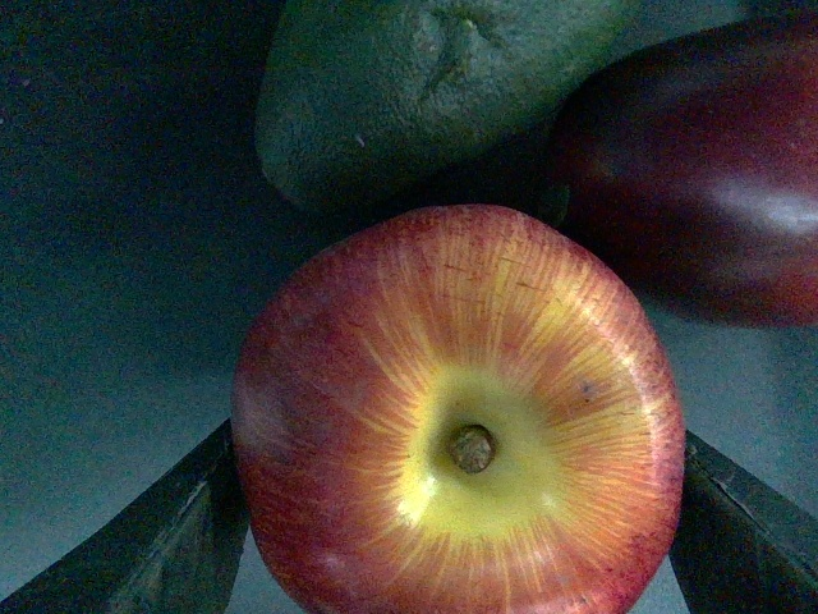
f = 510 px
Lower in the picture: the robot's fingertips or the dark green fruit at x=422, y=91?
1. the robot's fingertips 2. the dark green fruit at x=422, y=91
1
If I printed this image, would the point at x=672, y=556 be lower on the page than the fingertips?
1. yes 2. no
1
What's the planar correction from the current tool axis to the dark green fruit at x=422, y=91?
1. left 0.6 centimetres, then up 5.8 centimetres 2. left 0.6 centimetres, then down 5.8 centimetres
1
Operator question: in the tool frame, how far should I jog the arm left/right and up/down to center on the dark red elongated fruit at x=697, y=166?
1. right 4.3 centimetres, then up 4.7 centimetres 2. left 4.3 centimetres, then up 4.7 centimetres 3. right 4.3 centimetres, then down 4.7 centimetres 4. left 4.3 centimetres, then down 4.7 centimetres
1
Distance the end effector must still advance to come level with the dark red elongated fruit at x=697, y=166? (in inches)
0.6 inches
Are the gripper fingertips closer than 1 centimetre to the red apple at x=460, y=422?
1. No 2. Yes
1
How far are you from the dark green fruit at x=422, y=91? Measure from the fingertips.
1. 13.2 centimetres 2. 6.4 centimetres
2
